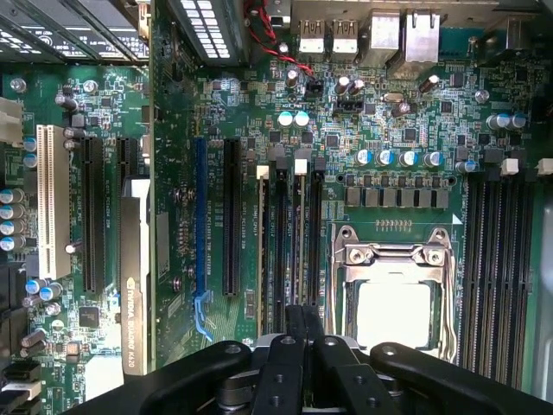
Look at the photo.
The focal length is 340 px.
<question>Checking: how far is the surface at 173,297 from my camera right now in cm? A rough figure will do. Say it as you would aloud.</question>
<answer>fifteen centimetres</answer>
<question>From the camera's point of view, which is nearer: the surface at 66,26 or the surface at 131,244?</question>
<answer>the surface at 131,244</answer>
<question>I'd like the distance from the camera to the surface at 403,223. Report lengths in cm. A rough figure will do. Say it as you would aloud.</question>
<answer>twenty centimetres</answer>
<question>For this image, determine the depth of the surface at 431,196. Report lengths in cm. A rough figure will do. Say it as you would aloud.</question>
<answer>twenty centimetres</answer>
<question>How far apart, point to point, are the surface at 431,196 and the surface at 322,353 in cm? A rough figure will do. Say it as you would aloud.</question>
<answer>thirteen centimetres</answer>
